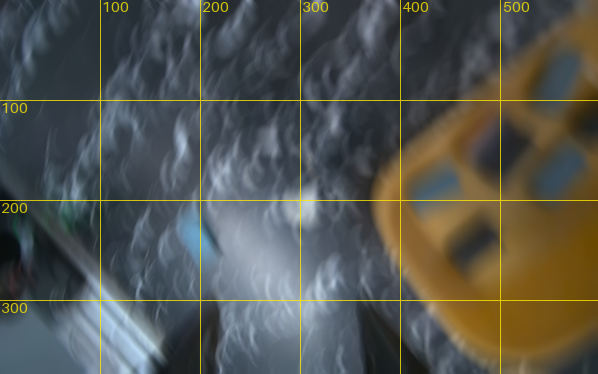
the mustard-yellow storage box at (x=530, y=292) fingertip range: 8.7 in
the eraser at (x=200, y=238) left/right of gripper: left
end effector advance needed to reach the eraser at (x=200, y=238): 4.6 in
